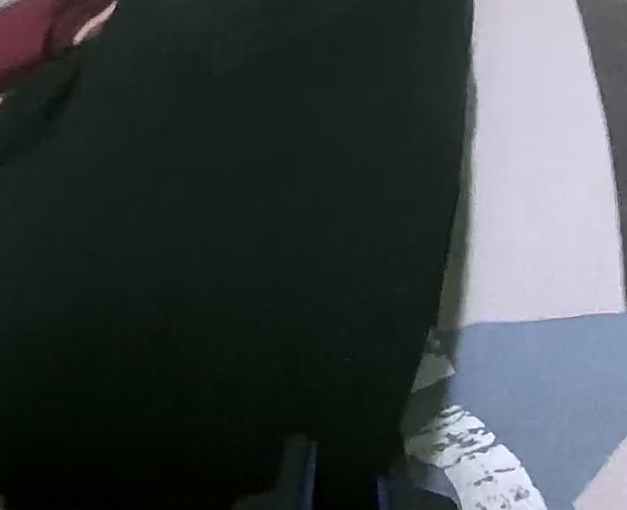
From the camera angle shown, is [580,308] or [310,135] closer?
[580,308]

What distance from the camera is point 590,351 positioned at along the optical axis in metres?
0.140

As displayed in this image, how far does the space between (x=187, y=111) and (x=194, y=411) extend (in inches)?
6.36

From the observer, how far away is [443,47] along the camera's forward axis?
0.815 ft

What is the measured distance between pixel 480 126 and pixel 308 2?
15.1 cm

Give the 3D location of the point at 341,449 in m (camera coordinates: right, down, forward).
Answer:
(0.007, 0.047, 0.132)

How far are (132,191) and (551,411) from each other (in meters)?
0.182

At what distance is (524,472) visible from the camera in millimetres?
123

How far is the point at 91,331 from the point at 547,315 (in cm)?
14.7

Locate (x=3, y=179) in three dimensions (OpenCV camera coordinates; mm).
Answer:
(-173, -45, 278)

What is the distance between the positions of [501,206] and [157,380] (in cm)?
12.9

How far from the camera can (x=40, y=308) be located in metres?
0.196

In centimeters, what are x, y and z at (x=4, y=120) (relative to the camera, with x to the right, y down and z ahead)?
(-19.9, -9.0, 31.7)

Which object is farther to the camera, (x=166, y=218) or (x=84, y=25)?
(x=84, y=25)

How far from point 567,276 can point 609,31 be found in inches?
6.80

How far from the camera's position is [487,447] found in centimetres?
13.1

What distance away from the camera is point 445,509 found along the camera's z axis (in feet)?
0.305

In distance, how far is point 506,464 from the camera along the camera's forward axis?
0.414 ft

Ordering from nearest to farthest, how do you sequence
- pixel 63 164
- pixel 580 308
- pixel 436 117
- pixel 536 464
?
1. pixel 536 464
2. pixel 580 308
3. pixel 436 117
4. pixel 63 164

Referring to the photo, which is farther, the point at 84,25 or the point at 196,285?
the point at 84,25

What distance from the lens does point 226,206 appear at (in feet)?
0.678

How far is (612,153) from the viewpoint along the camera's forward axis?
19.2 cm

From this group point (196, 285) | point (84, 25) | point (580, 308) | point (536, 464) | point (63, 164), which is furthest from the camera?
point (84, 25)
